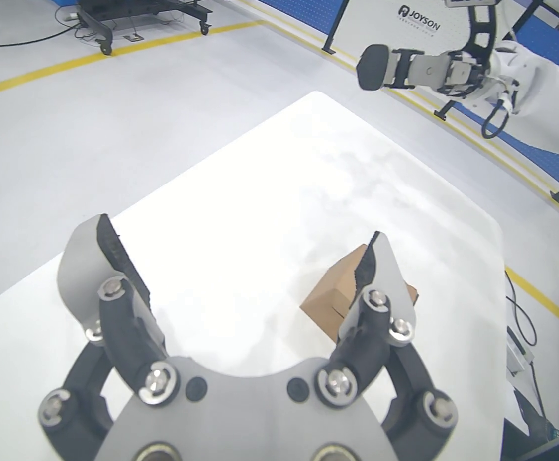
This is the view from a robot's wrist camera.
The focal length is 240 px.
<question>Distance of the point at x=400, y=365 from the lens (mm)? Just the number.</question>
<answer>80</answer>
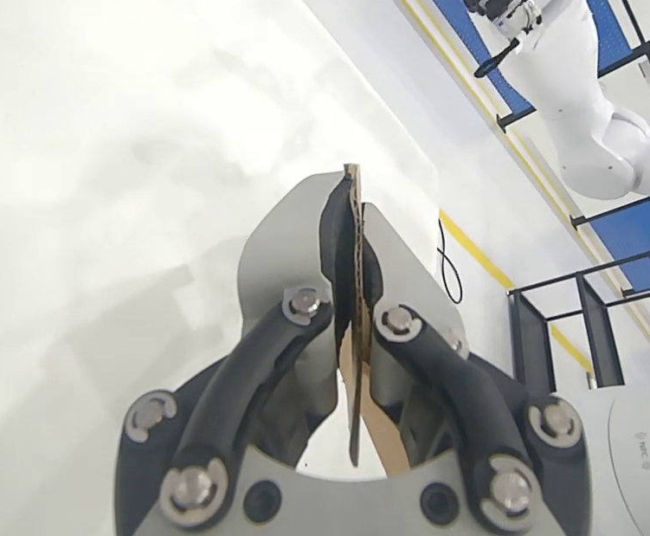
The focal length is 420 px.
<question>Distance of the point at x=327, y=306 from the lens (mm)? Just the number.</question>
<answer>94</answer>
